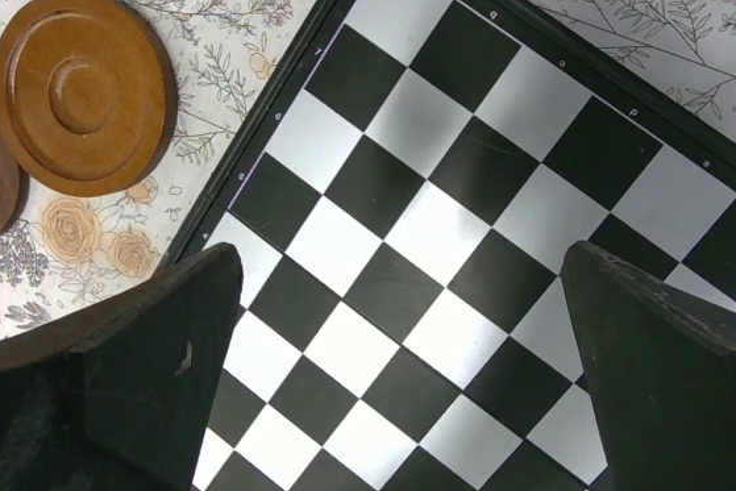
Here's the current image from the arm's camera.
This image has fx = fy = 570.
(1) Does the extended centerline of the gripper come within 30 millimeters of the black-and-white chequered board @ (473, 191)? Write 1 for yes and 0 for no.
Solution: 0
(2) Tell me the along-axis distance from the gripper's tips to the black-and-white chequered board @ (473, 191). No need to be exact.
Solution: The black-and-white chequered board @ (473, 191) is 8 centimeters ahead.
